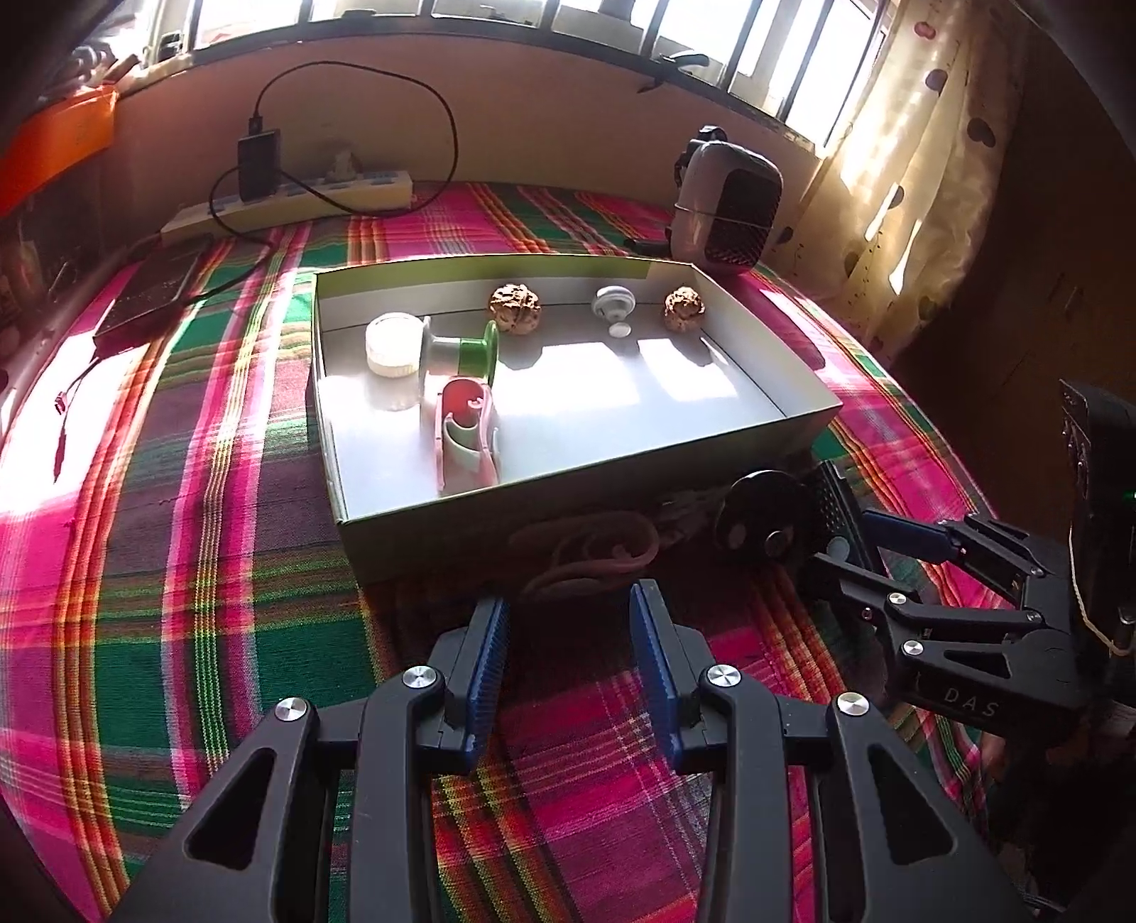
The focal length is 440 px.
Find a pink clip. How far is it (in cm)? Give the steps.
Position in the image: (463, 418)
Endpoints: (435, 435), (496, 434)
Size in the image = √((496 − 435)² + (435 − 434)²) = 61 px
True size ≈ 2.2 cm
Distance from the camera = focal length × true size ÷ size in the image = 440 × 2.2 ÷ 61 = 15.9 cm
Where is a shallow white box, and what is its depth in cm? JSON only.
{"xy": [605, 424], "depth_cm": 19.3}
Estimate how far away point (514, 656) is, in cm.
12.2
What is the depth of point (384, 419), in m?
0.163
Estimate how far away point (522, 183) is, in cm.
45.9
